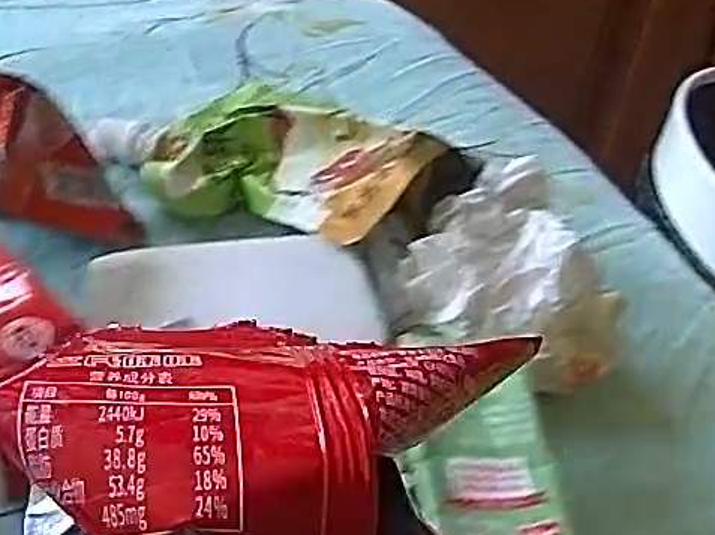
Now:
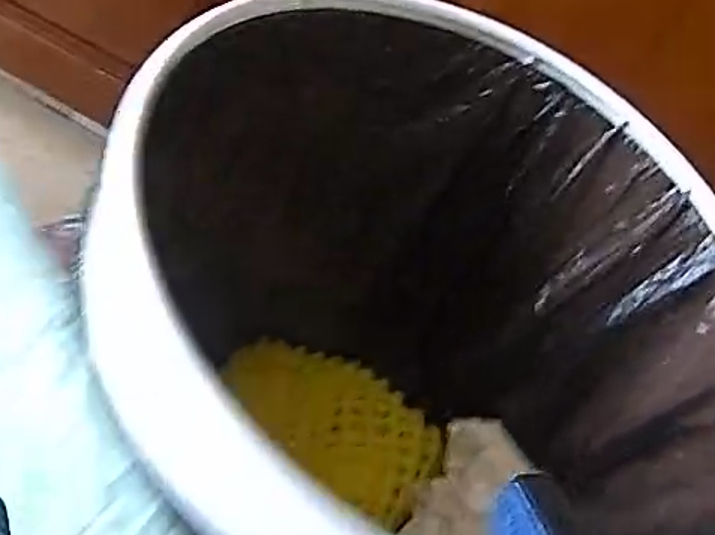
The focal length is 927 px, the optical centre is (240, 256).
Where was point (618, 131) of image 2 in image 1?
out of view
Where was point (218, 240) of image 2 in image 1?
hidden
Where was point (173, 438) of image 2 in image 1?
out of view
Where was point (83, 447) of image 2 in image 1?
[685, 279]
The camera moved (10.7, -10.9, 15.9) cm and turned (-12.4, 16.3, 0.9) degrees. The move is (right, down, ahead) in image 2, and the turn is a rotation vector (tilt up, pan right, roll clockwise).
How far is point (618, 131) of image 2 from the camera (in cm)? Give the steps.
In image 1: out of view, so can't triangulate
Estimated depth ≈ 29.8 cm
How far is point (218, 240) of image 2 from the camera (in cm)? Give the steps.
In image 1: hidden, so can't triangulate
Estimated depth ≈ 30.7 cm
